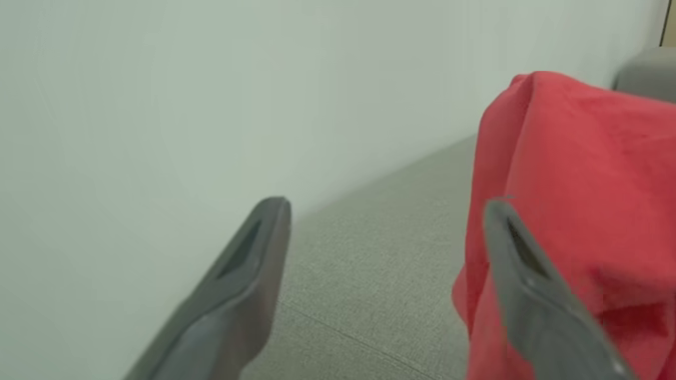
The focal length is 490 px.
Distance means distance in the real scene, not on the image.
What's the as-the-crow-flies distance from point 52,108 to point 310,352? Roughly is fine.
~12 in.
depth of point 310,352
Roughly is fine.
~18 in.
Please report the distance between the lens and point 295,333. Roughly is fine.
~18 in.
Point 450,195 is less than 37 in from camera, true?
Yes.
